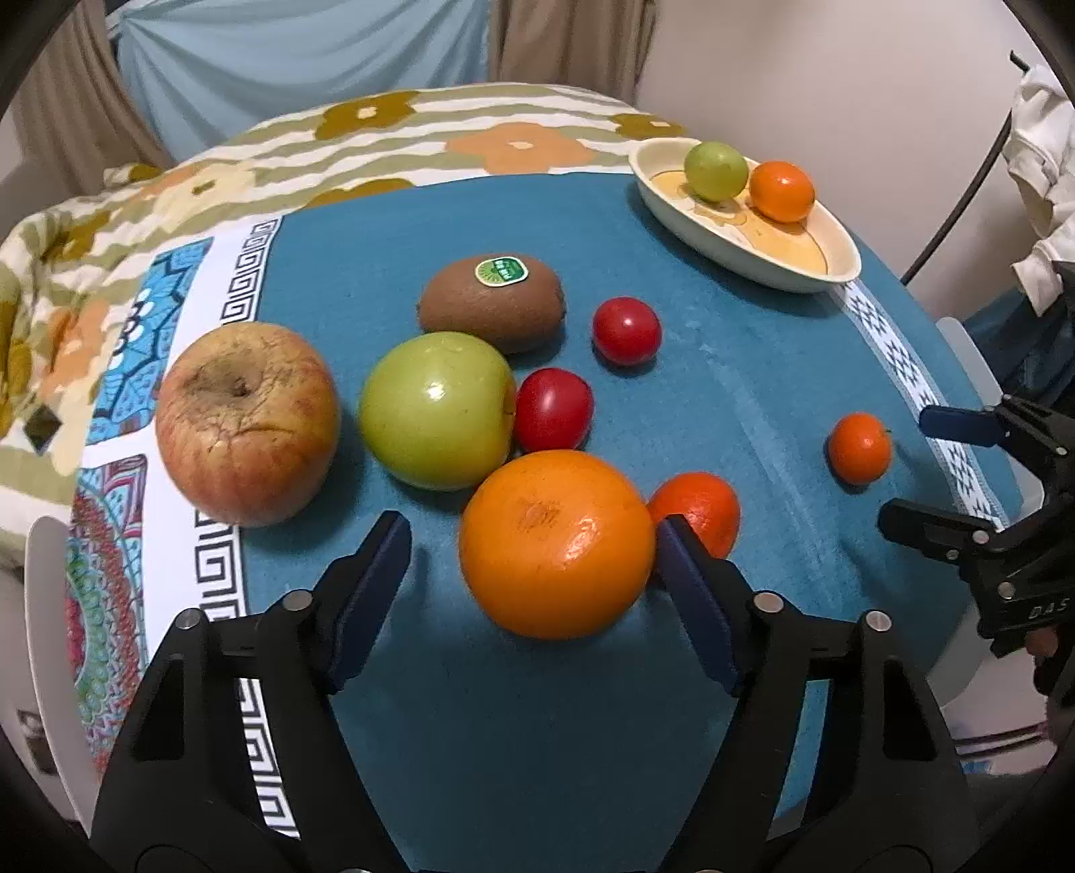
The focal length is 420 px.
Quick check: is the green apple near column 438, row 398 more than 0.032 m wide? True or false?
True.
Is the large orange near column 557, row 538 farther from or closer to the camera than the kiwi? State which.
Closer.
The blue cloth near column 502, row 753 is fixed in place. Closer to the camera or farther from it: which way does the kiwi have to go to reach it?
Closer.
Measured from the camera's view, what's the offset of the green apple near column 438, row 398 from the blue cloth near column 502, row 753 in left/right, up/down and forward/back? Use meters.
0.017 m to the left, 0.115 m up, 0.018 m forward.
